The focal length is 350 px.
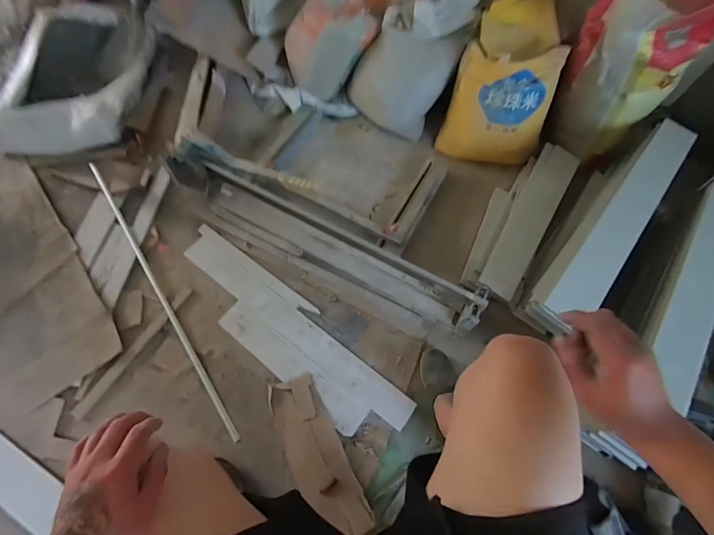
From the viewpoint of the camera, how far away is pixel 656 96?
1001mm

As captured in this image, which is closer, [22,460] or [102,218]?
[22,460]

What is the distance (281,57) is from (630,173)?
1.252 meters

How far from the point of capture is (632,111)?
3.399 feet

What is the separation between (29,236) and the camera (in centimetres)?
103.1

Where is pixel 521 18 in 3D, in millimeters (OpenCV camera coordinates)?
(496, -750, 1061)

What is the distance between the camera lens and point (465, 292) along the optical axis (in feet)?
2.922

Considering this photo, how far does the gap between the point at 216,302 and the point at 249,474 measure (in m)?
0.454

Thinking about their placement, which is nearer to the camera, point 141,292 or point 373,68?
point 141,292

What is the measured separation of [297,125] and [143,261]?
2.269 ft

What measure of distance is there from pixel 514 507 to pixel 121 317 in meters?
1.013

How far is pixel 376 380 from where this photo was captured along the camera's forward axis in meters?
0.920

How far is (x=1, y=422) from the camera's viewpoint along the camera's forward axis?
0.874m

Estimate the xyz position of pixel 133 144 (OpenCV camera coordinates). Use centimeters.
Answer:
(-74.2, -40.8, 117.0)

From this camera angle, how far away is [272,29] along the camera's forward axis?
1.276m

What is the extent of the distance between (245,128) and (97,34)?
602 millimetres

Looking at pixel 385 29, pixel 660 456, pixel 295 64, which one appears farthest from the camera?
pixel 295 64

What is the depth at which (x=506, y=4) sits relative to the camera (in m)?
1.065

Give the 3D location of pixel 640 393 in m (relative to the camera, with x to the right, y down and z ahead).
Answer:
(0.289, 0.129, 0.359)

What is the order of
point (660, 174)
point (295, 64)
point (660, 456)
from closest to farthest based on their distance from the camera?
point (660, 456)
point (660, 174)
point (295, 64)

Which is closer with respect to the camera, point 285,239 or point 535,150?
point 285,239

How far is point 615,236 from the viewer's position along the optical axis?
3.759 ft

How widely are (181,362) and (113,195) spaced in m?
0.588
